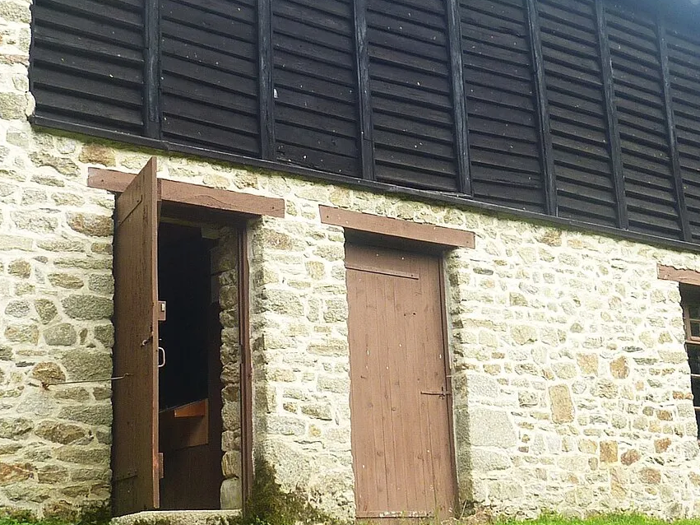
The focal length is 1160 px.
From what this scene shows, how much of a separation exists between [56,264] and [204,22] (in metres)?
2.44

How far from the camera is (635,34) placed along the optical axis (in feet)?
42.5

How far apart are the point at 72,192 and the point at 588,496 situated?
17.8 ft

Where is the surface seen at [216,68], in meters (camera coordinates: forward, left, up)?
(9.20, 1.06, 1.55)

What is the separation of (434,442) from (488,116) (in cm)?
324

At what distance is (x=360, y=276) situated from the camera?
32.0 ft

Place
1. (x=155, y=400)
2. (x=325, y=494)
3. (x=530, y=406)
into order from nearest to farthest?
(x=155, y=400) → (x=325, y=494) → (x=530, y=406)

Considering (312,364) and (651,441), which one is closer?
(312,364)

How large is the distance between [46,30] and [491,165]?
4.51 metres

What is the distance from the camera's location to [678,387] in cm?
1169

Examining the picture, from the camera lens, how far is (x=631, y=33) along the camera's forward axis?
42.3 feet

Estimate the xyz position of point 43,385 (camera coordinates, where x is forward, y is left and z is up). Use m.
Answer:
(7.80, 2.03, -0.81)

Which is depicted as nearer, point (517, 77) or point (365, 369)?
point (365, 369)

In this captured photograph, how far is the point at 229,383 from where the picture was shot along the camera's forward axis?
8.97 metres

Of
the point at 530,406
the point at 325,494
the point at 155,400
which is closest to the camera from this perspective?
the point at 155,400

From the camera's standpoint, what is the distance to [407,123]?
10.4 m

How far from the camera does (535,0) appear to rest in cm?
1194

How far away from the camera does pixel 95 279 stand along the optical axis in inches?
321

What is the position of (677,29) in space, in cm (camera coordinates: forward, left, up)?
(1348, -389, 277)

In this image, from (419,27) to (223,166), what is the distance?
9.46 feet

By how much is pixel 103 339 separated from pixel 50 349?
0.40 metres

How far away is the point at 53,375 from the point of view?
309 inches

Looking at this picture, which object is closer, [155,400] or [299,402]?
[155,400]
